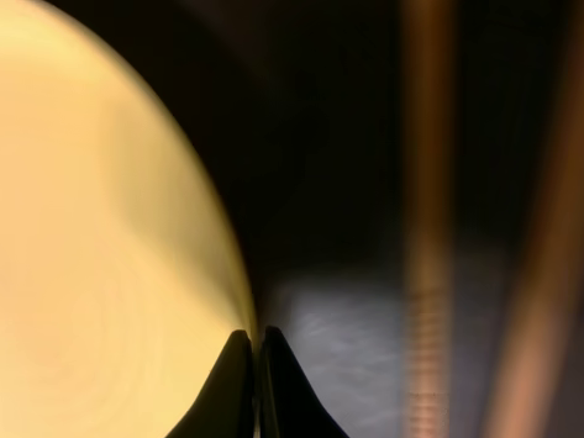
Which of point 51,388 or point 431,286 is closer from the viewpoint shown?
point 431,286

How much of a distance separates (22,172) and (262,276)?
85 millimetres

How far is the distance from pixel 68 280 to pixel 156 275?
32 millimetres

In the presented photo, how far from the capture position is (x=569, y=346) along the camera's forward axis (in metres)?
0.11

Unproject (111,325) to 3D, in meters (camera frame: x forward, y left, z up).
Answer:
(0.128, 0.060, -0.035)

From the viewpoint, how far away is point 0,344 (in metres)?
0.14

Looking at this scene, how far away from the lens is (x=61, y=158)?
119 mm

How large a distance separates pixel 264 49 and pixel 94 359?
0.374 ft

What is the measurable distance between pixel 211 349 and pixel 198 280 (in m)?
0.02

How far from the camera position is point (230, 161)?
0.375ft

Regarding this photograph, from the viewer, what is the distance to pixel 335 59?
10.5 centimetres

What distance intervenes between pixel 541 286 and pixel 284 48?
0.09 meters

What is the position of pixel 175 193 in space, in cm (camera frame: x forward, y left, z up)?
(11.8, 3.5, 0.8)

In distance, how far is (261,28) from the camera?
106mm

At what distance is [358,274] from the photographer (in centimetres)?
11.7

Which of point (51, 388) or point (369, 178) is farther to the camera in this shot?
point (51, 388)

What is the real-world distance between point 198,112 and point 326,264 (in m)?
0.06

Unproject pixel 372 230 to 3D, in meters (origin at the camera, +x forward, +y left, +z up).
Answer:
(0.113, -0.022, -0.003)

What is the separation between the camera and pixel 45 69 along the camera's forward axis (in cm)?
11.5

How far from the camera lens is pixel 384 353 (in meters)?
0.12

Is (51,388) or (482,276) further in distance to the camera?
(51,388)
